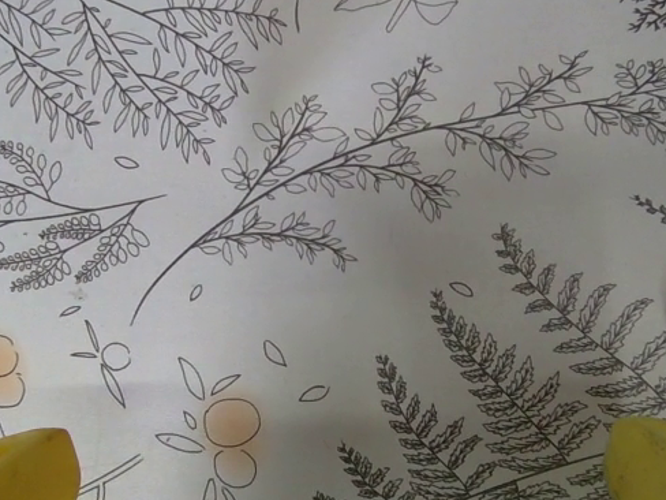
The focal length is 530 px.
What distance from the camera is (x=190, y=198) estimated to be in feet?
0.39

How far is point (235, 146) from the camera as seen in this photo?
119 millimetres

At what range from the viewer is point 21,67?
4.89 inches

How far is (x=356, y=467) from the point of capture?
0.376ft

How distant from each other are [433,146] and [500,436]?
0.06m

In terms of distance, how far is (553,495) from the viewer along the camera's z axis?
0.363 ft

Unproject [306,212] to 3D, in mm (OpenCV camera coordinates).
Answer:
(-6, -8, 117)

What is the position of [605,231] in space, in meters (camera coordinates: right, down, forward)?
(0.057, -0.004, 0.111)

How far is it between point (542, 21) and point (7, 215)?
12.9 cm

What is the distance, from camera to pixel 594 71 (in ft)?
0.37

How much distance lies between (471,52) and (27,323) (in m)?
0.12

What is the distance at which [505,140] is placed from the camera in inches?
4.49

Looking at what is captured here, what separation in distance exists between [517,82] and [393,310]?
5.6cm

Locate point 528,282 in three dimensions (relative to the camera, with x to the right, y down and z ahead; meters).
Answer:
(0.041, 0.007, 0.113)

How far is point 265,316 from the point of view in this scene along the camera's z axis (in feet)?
0.39

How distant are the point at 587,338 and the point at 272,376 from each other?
2.66 inches

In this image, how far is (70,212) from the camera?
0.12 m

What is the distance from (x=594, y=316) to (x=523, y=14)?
0.217ft
